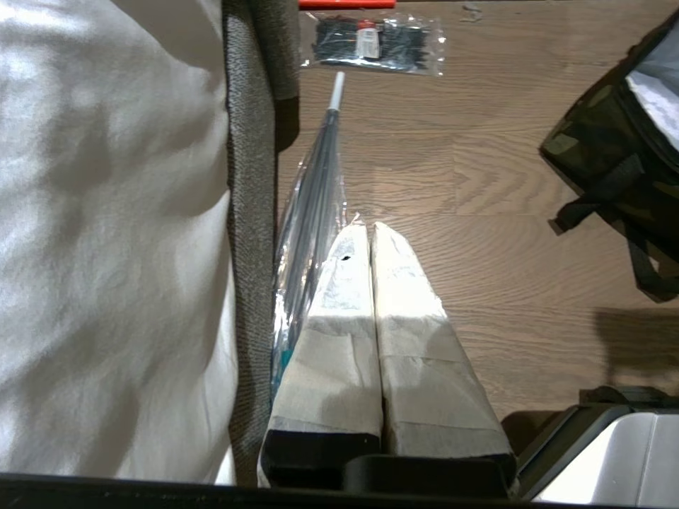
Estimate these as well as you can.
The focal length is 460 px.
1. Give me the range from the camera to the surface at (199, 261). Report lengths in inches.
The surface at (199, 261) sits about 10.2 in away.
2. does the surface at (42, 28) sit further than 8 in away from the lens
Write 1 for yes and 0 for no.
0
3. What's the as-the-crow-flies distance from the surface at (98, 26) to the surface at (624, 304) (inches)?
My estimate is 25.9 in.
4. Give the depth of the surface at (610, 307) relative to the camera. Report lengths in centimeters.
Roughly 61.0 cm.
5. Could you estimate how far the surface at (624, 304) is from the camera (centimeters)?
61.1 cm, roughly.
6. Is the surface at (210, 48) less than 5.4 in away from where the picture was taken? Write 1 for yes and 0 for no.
0
